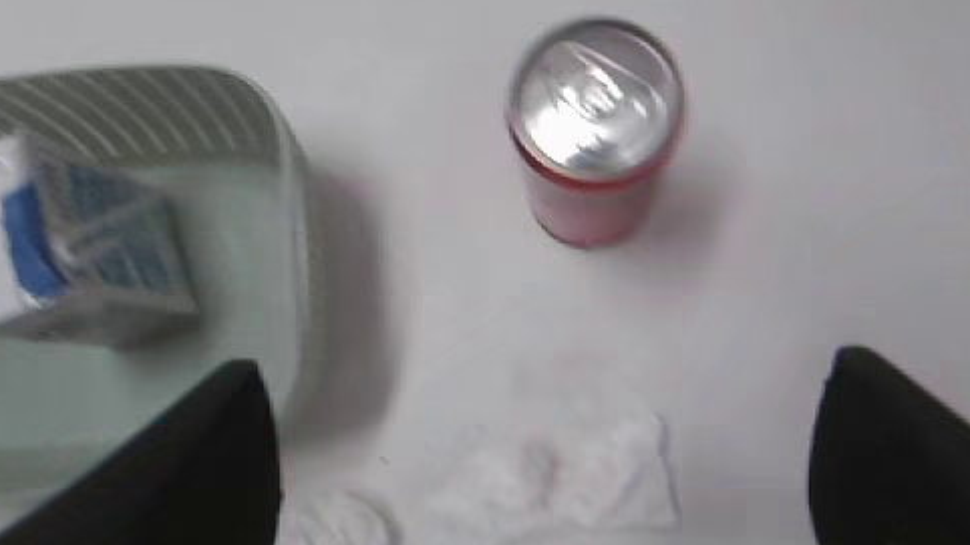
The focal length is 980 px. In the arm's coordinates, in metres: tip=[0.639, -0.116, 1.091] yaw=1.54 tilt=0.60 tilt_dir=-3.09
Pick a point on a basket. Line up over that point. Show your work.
Basket: at (11, 415)
Where the gripper would land: (576, 404)
Error right in the picture ≈ -0.244 m
Error up in the picture ≈ -0.003 m
Picture right, in the arm's axes = (cos(yaw), sin(yaw)) = (cos(1.54), sin(1.54)) = (0.031, 1.000)
Picture up, in the arm's axes = (-sin(yaw), cos(yaw)) = (-1.000, 0.031)
Move = error right × picture right + error up × picture up = -0.244 × (0.031, 1.000) + (-0.003) × (-1.000, 0.031) = (-0.005, -0.244) m
Target = tip + move = (0.639, -0.116) + (-0.005, -0.244) = (0.634, -0.360) m
Length of the move = √((-0.005)² + (-0.244)²) = 0.244 m
Lined up before the move (within 0.02 m)? 0.244 ≥ 0.02, so no
